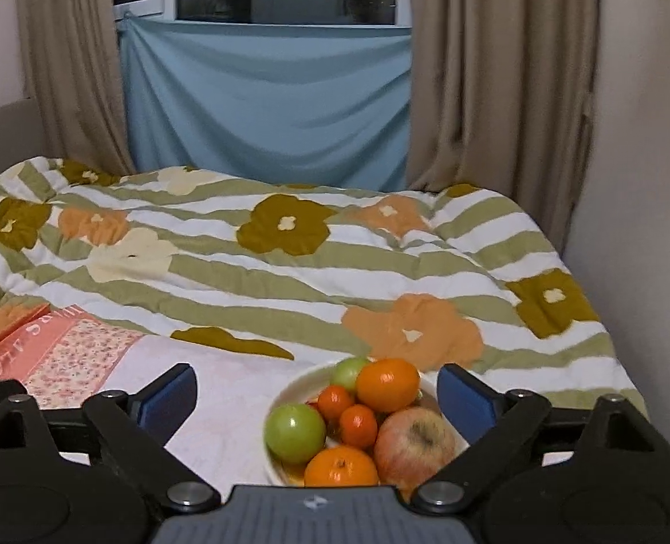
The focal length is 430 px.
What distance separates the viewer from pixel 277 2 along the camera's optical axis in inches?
52.98

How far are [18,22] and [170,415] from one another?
1.965m

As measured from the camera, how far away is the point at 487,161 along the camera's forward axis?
125.9 cm

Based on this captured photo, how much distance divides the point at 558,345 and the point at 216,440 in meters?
0.678

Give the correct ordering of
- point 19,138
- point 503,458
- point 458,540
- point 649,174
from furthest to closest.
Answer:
point 19,138
point 649,174
point 503,458
point 458,540

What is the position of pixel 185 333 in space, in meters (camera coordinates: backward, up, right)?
(-0.810, -0.124, -0.297)

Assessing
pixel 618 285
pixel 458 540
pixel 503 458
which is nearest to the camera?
pixel 458 540

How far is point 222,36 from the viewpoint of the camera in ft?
4.560

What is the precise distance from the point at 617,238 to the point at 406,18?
101.7cm

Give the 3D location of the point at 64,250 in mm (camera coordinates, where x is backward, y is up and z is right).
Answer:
(-1008, 60, -741)

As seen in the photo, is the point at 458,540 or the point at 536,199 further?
the point at 536,199

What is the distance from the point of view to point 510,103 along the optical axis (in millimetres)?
1173

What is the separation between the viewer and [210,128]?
1574 mm

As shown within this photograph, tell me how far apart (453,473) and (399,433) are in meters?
0.290

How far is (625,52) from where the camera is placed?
919mm

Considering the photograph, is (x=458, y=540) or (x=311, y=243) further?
(x=311, y=243)

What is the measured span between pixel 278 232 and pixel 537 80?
0.967 meters

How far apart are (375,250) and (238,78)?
95.8 cm

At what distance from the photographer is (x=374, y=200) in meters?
1.342

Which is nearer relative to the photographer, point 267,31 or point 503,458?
point 503,458

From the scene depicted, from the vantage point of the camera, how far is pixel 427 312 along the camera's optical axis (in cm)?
86.5

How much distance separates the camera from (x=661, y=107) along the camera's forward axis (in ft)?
2.610

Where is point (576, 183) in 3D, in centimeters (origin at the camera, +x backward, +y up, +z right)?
(-129.8, 30.5, 84.6)
